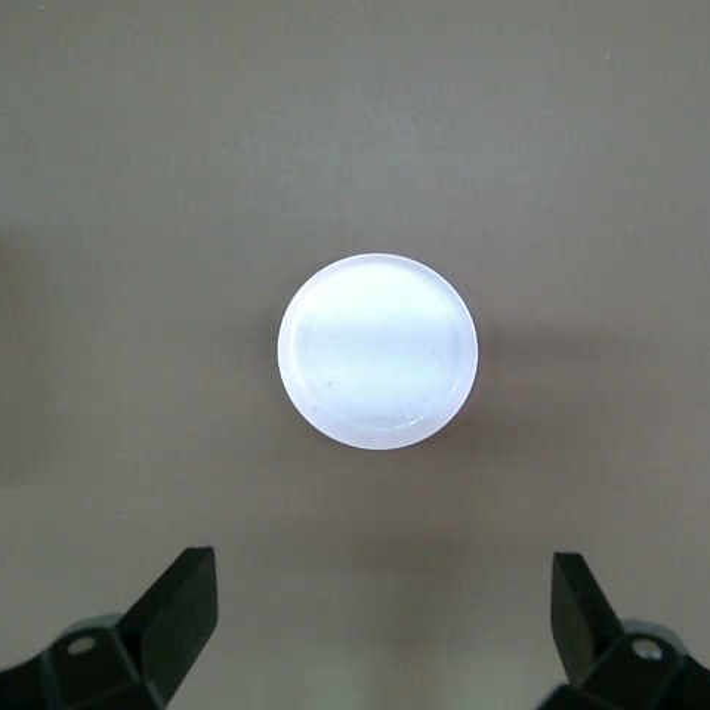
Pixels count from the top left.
### Is the pink plate at [376, 351] still farther away than 900 mm along the line the tool tip is pointing? Yes or no?
No

### For the fingers to point straight at the pink plate at [376, 351], how much horizontal and vertical travel is needed (mm)? A rough figure will do. Number only. Count right and up as positive.
(-33, 21)

